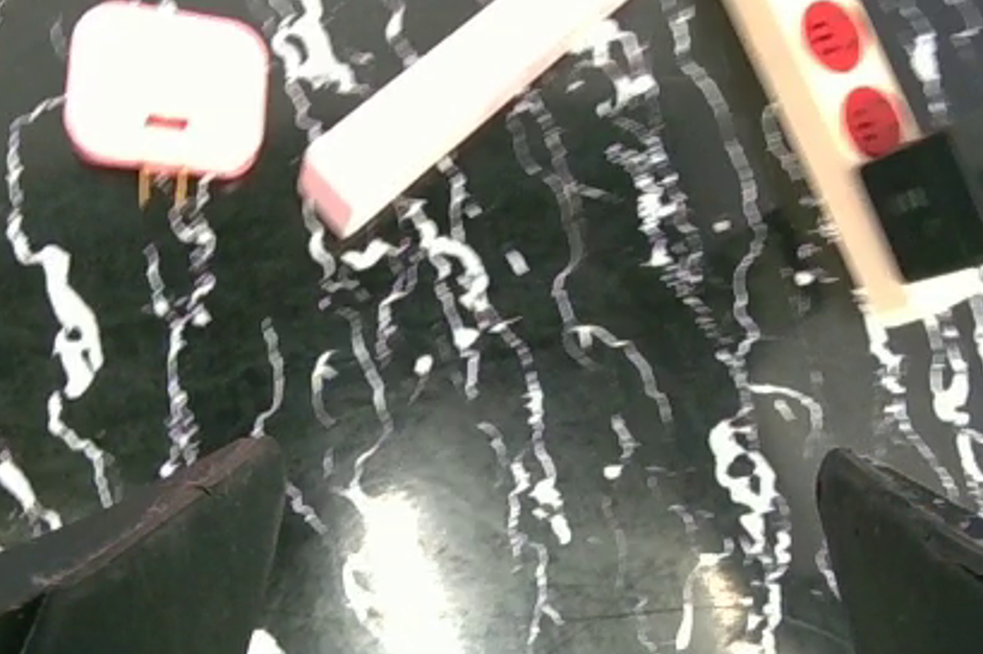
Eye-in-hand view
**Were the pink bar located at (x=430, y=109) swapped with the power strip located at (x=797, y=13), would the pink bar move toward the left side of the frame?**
No

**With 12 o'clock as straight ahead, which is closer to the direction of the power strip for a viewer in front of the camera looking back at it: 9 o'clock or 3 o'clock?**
9 o'clock

